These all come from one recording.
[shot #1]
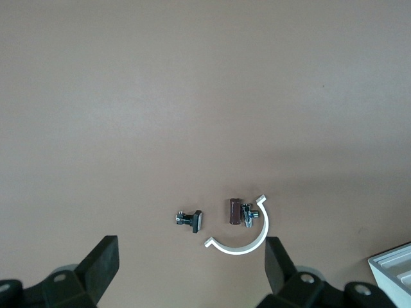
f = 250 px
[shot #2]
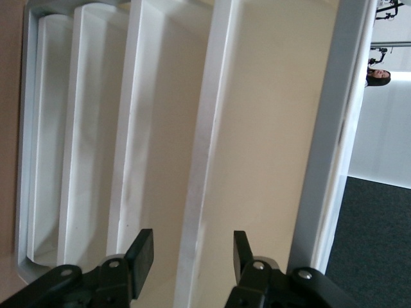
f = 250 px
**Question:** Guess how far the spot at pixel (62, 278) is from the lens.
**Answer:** Roughly 10.2 centimeters

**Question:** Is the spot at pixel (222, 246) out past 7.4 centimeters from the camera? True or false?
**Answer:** True

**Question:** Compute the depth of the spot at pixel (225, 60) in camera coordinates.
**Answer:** Roughly 13.8 centimeters

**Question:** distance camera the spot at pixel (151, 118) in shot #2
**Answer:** Roughly 18.4 centimeters

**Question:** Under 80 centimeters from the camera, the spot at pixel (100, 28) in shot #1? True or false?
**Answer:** True

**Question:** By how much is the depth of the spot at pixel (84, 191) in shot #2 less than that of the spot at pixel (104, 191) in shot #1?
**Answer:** 42.2 centimeters

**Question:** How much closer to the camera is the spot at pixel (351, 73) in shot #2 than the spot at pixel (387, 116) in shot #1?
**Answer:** 50.8 centimeters

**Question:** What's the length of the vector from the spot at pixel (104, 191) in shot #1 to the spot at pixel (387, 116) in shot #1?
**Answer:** Roughly 73.9 centimeters

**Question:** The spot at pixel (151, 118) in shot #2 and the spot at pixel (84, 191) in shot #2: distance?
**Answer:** Roughly 10.4 centimeters

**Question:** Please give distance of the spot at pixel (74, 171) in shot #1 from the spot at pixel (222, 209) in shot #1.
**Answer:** Roughly 40.0 centimeters

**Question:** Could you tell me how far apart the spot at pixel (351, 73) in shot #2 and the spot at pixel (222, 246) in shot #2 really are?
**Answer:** Roughly 13.2 centimeters

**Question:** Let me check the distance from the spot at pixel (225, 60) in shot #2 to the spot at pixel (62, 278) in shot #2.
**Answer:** Roughly 13.0 centimeters

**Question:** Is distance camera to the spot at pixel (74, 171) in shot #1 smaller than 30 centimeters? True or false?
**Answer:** False

